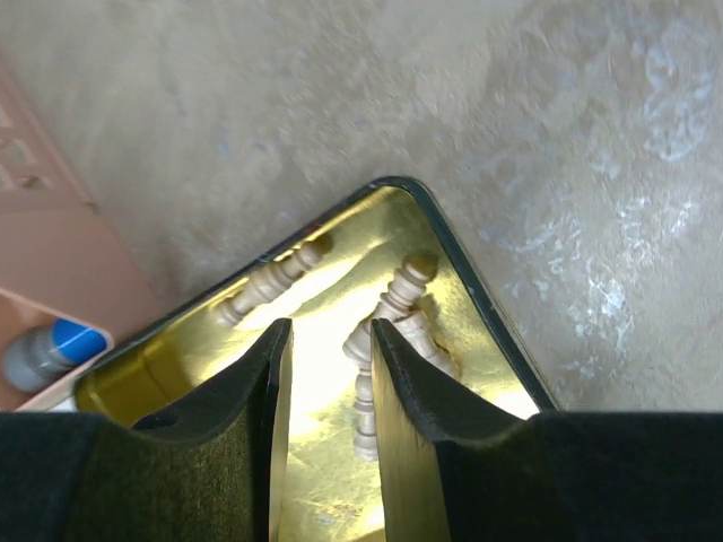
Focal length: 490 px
The spot at x=506, y=453 has a depth from the camera of 4 cm.
The camera is separated from the spot at x=223, y=294 by 22 cm.
From the lens, the spot at x=454, y=87 is about 20 cm away.
The spot at x=64, y=54 appears at a camera distance of 23 cm.
The distance between the camera and the spot at x=706, y=395 comes out to 20 cm.
The image puts the spot at x=447, y=186 at a depth of 21 cm.
The estimated depth of the spot at x=410, y=277 from the camera is 20 cm.
